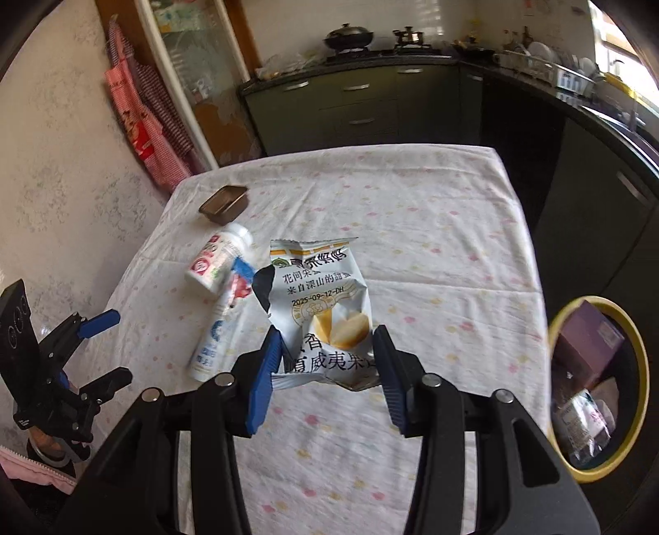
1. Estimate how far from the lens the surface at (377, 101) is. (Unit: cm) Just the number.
116.9
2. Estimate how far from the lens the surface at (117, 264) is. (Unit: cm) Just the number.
75.8
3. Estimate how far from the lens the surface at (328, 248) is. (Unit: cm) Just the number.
12.4
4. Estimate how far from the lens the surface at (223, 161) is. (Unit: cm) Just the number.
106.6
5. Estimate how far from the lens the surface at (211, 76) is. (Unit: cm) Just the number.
90.1
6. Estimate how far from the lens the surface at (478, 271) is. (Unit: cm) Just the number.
20.8
